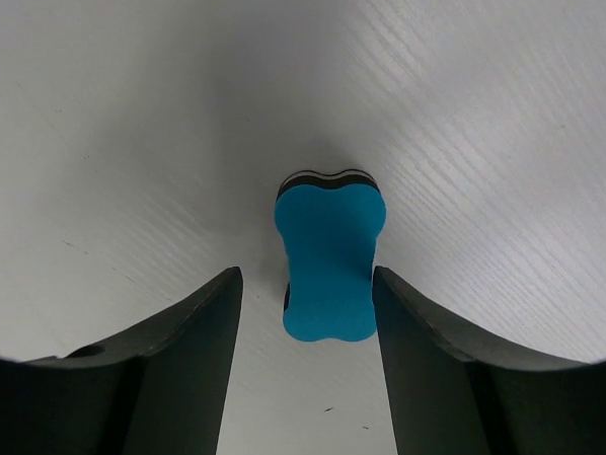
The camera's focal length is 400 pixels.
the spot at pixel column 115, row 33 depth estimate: 14 centimeters.
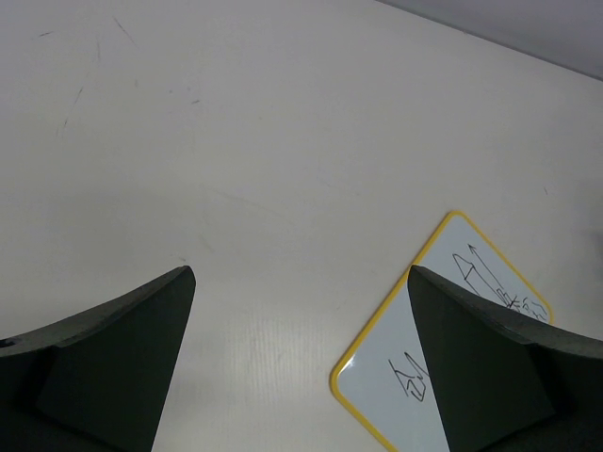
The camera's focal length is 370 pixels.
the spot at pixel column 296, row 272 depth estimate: 40 centimeters.
